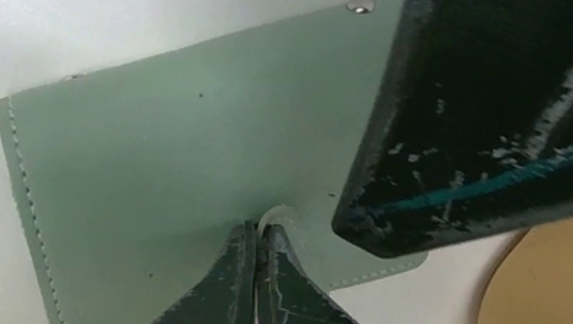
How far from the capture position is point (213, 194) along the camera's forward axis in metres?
0.149

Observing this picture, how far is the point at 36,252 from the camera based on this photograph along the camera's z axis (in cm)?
13.6

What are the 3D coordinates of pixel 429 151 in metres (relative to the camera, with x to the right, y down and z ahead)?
(0.022, -0.002, 0.096)

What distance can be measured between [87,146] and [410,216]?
7.5 cm

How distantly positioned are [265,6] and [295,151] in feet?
0.118

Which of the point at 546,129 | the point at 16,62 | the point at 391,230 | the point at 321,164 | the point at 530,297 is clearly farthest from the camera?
the point at 530,297

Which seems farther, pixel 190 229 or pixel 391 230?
pixel 190 229

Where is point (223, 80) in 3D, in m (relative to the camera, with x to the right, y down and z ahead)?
(-0.015, -0.020, 0.150)

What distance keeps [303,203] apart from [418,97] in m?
0.068

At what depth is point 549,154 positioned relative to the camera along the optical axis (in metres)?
0.087

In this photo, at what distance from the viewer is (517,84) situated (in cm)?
8.5

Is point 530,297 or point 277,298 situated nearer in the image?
point 277,298

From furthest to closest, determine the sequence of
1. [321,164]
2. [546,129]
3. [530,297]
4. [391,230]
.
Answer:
[530,297]
[321,164]
[391,230]
[546,129]

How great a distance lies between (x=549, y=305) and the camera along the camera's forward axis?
0.201 metres

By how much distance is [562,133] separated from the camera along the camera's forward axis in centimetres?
8.5

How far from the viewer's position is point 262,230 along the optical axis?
14.5cm

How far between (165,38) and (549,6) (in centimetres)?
9.1

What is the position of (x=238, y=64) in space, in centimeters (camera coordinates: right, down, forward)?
(-1.2, -2.4, 15.2)

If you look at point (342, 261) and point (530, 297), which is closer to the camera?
point (342, 261)

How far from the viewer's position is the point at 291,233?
156 mm

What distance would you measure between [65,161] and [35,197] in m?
0.010

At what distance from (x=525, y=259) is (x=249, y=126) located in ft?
0.386

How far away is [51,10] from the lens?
0.133 m
